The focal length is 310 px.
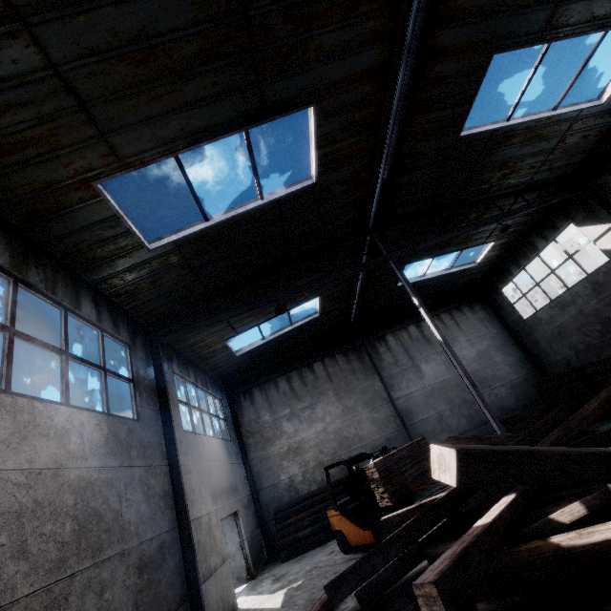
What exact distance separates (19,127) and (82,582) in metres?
6.43

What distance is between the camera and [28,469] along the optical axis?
13.1 feet

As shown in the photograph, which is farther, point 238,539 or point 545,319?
point 545,319

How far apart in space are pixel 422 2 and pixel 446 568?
26.4ft

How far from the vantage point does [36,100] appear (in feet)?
13.9

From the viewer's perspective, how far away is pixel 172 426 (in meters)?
8.03

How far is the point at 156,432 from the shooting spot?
760 centimetres

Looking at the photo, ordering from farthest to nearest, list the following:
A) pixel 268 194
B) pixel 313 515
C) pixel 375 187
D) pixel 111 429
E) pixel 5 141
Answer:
pixel 313 515 → pixel 375 187 → pixel 268 194 → pixel 111 429 → pixel 5 141

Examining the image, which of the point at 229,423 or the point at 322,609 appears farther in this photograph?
the point at 229,423

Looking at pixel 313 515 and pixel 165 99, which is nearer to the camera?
pixel 165 99

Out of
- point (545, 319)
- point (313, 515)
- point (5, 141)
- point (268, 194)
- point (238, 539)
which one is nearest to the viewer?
point (5, 141)

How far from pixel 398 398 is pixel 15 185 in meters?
16.0

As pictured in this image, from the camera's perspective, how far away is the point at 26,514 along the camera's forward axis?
3.77 m

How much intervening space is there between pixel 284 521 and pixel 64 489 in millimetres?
10234

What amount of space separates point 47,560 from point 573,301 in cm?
1779

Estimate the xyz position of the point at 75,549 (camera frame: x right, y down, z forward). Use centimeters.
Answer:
(-320, 340, 426)

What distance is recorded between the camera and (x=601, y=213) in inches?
432

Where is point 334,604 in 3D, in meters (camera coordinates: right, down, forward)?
(0.38, 3.94, 4.02)

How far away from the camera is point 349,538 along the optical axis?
905 centimetres

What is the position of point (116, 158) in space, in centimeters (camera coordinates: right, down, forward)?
(-326, -253, 528)

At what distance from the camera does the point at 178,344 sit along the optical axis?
11.1m

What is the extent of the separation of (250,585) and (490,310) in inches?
682

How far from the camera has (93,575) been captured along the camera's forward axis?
4.38 metres
